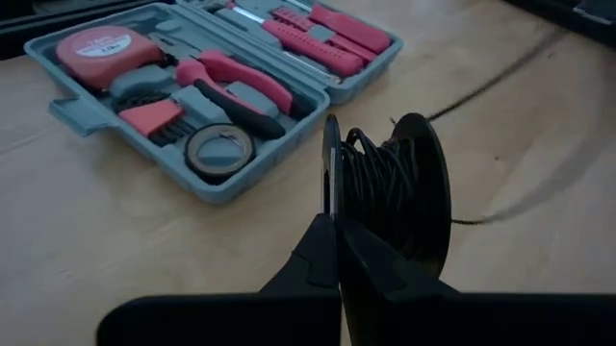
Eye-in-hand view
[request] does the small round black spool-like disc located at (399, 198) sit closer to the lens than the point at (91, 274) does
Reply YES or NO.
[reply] YES
